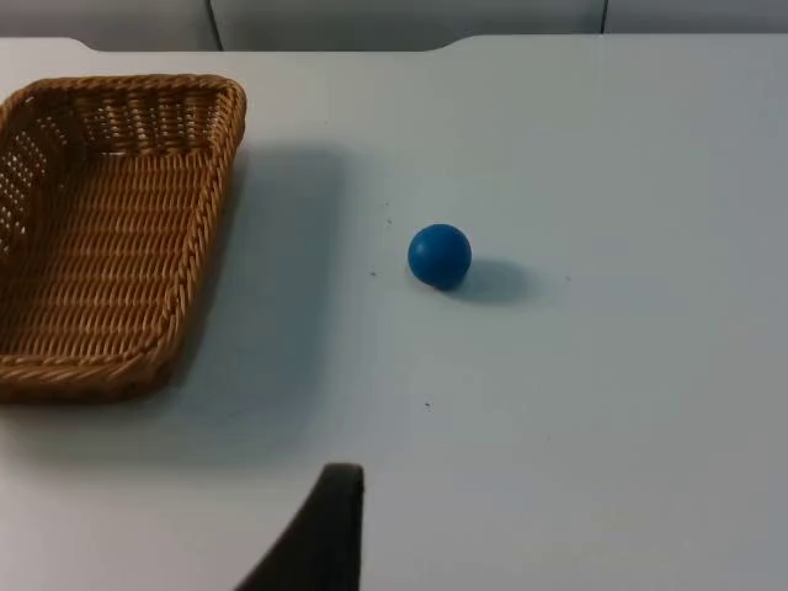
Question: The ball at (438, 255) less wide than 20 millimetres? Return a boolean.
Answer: False

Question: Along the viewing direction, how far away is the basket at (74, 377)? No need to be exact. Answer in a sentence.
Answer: In camera coordinates, the basket at (74, 377) has a depth of 447 millimetres.

